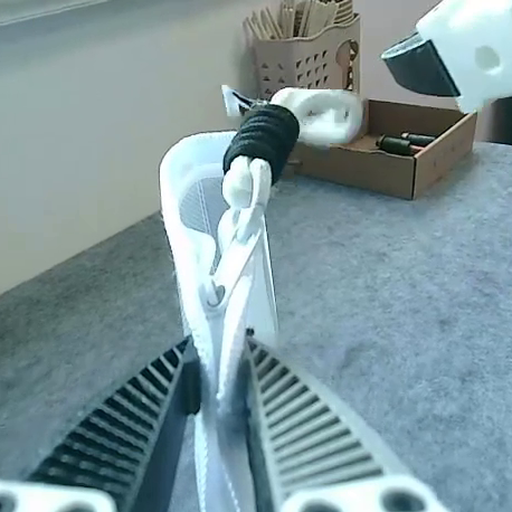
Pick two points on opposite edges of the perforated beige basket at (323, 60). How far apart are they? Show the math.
True size: about 16.1 cm
Opposite edges: (253, 60), (359, 53)
Size in the image = sqrt((359 - 253)^2 + (60 - 53)^2) = 106 px
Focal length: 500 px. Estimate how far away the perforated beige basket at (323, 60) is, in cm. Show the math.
Distance from the camera = focal length * true size / size in the image = 500 * 16.1 / 106 = 75.9 cm
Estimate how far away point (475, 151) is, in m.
0.705
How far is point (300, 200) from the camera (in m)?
0.650
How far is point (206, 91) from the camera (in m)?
0.682
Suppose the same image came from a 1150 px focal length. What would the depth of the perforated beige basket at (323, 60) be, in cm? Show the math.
Distance from the camera = focal length * true size / size in the image = 1150 * 16.1 / 106 = 174.7 cm
